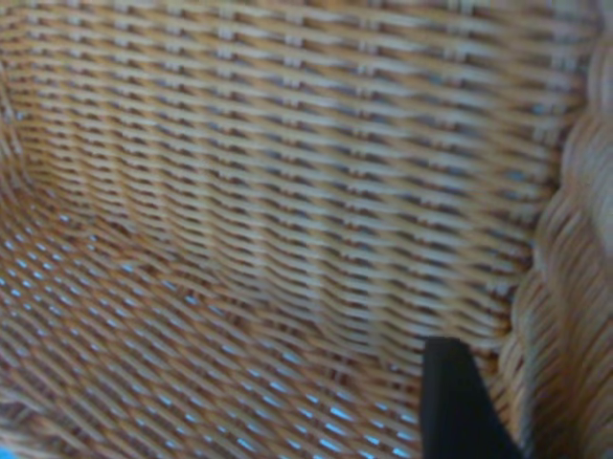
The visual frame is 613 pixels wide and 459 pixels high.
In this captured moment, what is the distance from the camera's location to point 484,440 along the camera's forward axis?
87 millimetres

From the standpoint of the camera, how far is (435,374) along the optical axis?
0.360ft

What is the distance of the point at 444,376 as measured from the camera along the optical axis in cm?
10.7

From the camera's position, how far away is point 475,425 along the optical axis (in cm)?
9.1

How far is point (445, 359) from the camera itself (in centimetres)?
11.4
